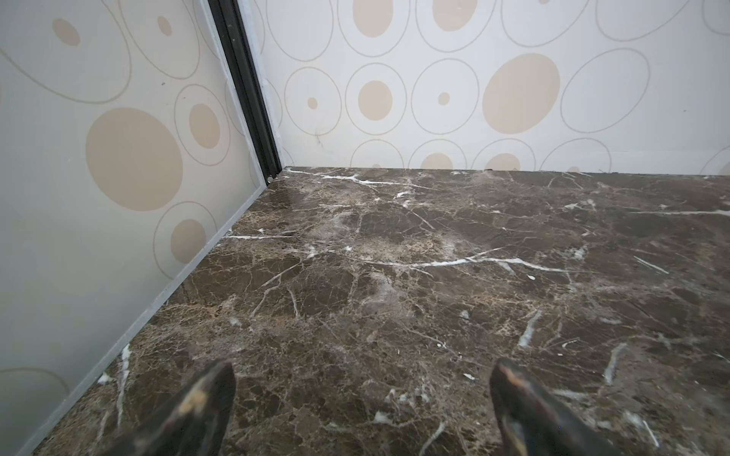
1. From the camera, how far is pixel 194,405 in meters?
0.072 m.
2. So how far away from us is pixel 160,122 in this picture in meters?
0.310 m.
3. Please give distance of pixel 160,122 from pixel 362,117. Report lengths in meters.
0.291 m.
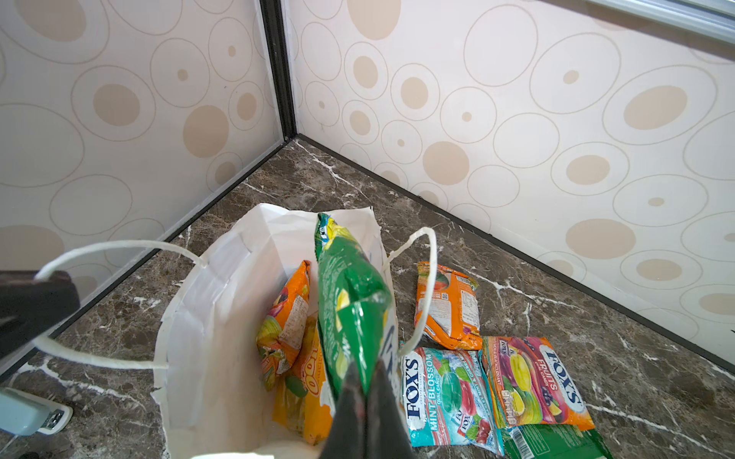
4. From the camera, how far is pixel 471,280 in meters?
0.527 m.
5. So how far away from us is pixel 419,93 in this picture in meters?
0.508 m.
6. Please give distance of pixel 187,190 from pixel 419,93. Report lengths in meters.
0.528 m.
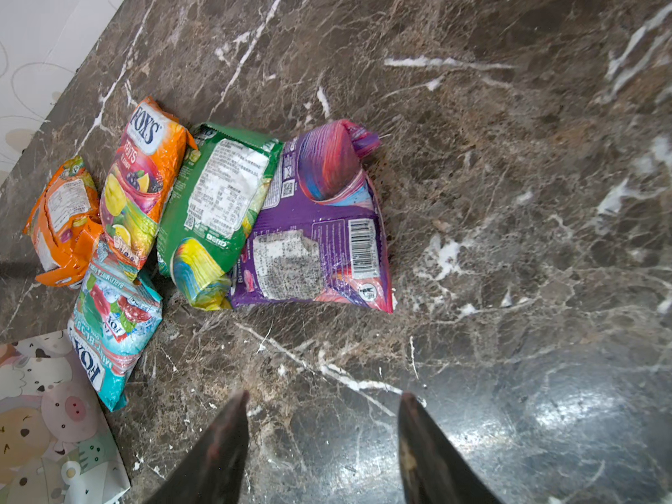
7. From the camera, how far is pixel 652,373 in meters?
0.155 m.
8. So how far away from us is pixel 381,369 in this picture in meters?
0.210 m.
9. Please give distance of pixel 139,121 from pixel 432,163. Report lengths in meters.
0.270 m.
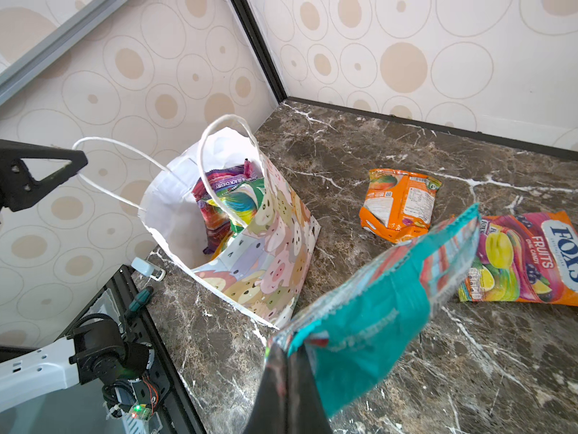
10. From the camera, how far is pixel 99,364 in meters?
0.415 m.
11. So how far away from us is pixel 379,227 in this picture in meters?
0.433 m.
12. Please give distance of pixel 387,49 from pixel 205,395. Report lengths in meters.
0.738 m.
